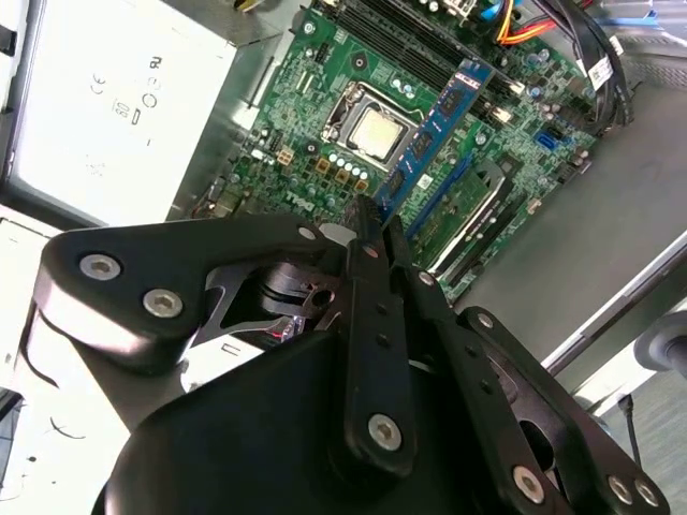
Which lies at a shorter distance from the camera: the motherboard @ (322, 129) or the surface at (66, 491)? the motherboard @ (322, 129)
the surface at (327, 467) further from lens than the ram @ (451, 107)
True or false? false
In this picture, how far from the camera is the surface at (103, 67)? 7.4 inches
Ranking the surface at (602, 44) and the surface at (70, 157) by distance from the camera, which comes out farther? the surface at (602, 44)
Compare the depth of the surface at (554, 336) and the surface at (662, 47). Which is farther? the surface at (554, 336)
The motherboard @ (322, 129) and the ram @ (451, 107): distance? 7.9 inches
